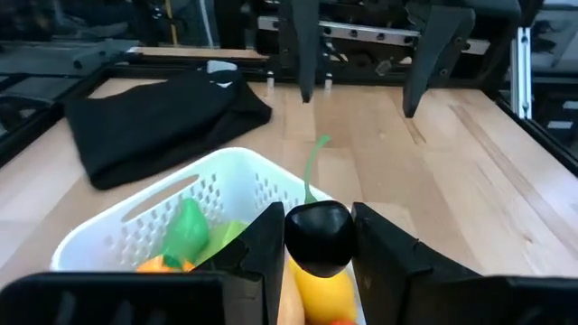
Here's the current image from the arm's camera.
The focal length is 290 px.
I'd like the distance from the camera to the yellow produce at (318, 288). Give it in millimeters. -> 199
I'd like the distance from the camera to the dark cherry at (318, 236). Give it in millimeters. -> 83
I'd like the distance from the camera to pixel (455, 237). Give it in millimeters. -> 287
I'd like the distance from the camera to pixel (439, 69). Give it in millimeters. -> 210
I'd like the distance from the camera to pixel (400, 272). Give it in millimeters. -> 62
I'd like the distance from the camera to pixel (159, 199). Give it in millimeters. -> 217
Work out how far pixel (530, 29) is from the camera's viewpoint. Give it in millimeters. -> 492
